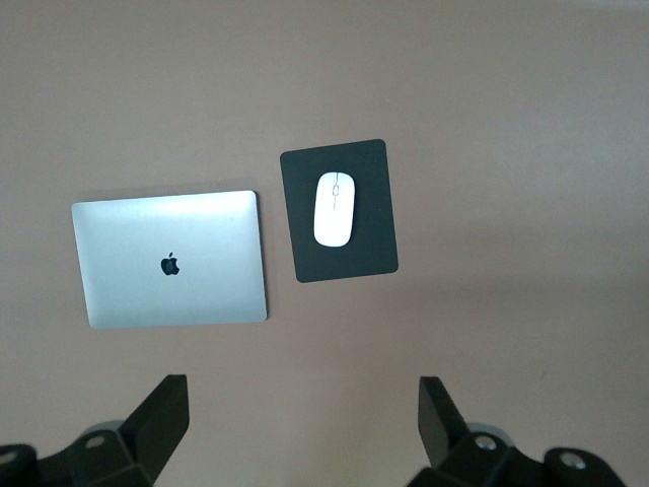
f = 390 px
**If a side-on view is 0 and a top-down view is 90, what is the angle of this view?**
82 degrees

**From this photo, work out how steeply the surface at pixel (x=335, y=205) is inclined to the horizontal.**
1 degree

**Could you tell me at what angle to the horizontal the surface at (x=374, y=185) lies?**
0 degrees

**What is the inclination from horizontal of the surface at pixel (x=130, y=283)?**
1 degree

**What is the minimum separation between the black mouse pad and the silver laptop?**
44 millimetres

